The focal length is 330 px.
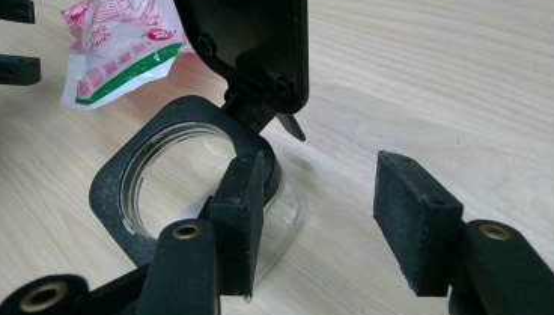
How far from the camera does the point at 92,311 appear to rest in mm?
61

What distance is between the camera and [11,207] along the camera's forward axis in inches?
10.79

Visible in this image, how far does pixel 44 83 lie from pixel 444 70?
37.5cm

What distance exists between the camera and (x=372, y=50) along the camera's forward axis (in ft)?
0.85

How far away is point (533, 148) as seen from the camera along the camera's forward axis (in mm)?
194

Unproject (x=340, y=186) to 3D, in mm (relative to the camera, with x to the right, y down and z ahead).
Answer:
(42, 19, 213)

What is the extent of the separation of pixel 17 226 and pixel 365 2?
1.120ft

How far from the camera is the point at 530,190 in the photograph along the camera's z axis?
18.3 cm

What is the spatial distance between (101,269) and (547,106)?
1.039 feet

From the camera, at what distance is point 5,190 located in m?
0.28

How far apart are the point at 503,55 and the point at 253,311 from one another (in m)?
0.24

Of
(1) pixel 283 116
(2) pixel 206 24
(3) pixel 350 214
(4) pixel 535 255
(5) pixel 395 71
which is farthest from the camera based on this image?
(5) pixel 395 71

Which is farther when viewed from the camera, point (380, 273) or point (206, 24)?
point (380, 273)

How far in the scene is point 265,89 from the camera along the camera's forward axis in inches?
5.55

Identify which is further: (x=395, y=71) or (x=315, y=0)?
(x=315, y=0)

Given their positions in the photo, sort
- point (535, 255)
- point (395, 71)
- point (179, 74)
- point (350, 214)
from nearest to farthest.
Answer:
point (535, 255) → point (350, 214) → point (395, 71) → point (179, 74)

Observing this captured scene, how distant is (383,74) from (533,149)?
0.11m

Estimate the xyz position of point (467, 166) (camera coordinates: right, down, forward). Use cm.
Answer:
(11.9, 0.6, 19.9)

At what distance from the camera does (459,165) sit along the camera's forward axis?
20.0 centimetres

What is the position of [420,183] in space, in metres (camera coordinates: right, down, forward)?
(0.035, 0.006, 0.078)

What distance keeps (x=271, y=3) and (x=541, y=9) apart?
25.5cm

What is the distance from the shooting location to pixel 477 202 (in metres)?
0.19
